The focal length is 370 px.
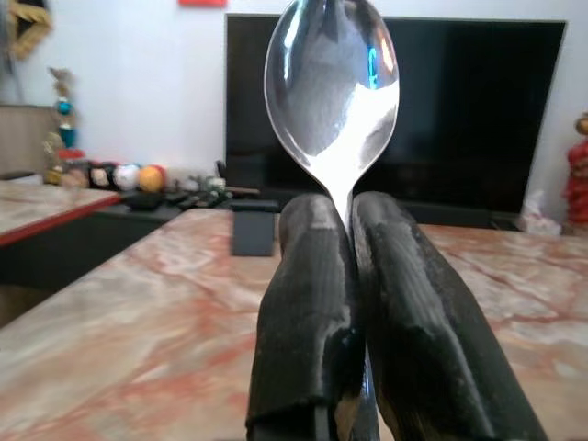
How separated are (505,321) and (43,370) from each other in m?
0.45

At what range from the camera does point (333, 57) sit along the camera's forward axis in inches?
4.20

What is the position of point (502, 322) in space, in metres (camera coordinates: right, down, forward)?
(0.227, 0.118, 0.399)

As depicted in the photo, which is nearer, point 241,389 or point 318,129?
point 318,129

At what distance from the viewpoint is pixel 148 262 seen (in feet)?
1.69

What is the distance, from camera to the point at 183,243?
0.59 meters

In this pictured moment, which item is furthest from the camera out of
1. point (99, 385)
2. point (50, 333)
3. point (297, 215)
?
point (50, 333)

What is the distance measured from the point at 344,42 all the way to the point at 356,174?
0.126ft

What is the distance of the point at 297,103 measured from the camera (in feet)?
0.36

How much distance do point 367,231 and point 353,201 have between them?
0.057 ft

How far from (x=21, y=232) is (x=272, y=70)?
2.325 ft

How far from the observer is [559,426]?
0.871 ft

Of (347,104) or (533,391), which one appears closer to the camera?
(347,104)

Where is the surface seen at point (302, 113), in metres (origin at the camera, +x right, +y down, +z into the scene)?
(0.002, -0.030, 0.110)

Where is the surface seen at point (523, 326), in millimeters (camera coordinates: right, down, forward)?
(245, 121, 391)

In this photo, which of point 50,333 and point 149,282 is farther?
point 149,282

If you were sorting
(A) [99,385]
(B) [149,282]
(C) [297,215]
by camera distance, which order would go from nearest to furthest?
(C) [297,215] → (A) [99,385] → (B) [149,282]

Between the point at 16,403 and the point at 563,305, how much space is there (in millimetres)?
554

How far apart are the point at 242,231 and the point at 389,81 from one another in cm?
45.6

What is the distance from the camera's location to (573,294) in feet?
1.54

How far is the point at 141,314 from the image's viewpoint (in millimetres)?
386

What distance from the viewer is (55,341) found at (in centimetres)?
33.8

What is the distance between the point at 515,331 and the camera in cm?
38.2
